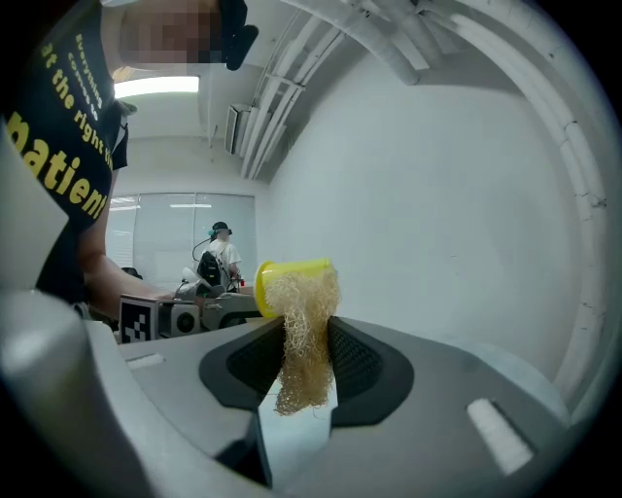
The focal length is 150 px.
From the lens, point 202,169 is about 224.9 centimetres away.
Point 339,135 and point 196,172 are 268.5 centimetres apart.
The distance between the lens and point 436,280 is 54.6 centimetres.
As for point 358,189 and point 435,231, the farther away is point 358,189.
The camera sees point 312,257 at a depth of 148.4 centimetres.
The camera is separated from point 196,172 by 219.6 centimetres.
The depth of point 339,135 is 105.5 centimetres.
